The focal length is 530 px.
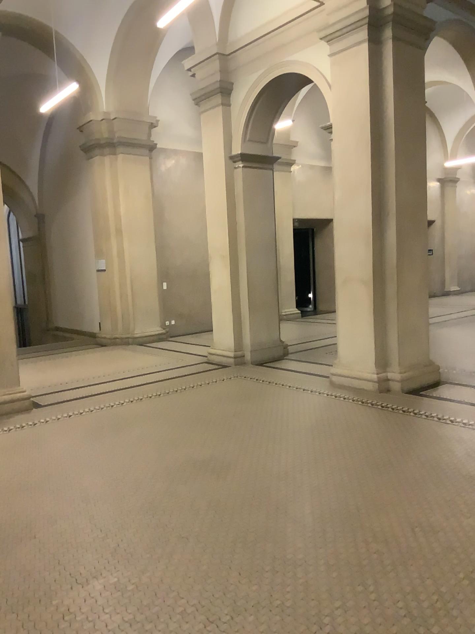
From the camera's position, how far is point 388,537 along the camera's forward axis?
9.50ft

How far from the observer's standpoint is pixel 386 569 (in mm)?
2611

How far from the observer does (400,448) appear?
4199 millimetres

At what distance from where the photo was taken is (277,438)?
15.0 ft

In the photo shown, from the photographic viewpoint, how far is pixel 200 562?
2.77 meters

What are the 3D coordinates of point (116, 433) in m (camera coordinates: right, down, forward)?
(-1.12, 1.15, 4.89)

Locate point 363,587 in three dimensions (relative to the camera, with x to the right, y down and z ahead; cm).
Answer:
(60, 131, 249)

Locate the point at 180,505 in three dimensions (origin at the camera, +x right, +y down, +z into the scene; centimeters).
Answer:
(-36, 127, 343)

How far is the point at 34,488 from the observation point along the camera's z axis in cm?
382

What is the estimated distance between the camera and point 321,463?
3988mm

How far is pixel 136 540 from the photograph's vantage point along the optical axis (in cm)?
303

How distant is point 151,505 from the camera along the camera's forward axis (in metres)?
3.45

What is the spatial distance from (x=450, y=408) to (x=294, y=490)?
7.24ft

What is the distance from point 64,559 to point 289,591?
125 cm

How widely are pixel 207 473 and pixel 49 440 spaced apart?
67.9 inches
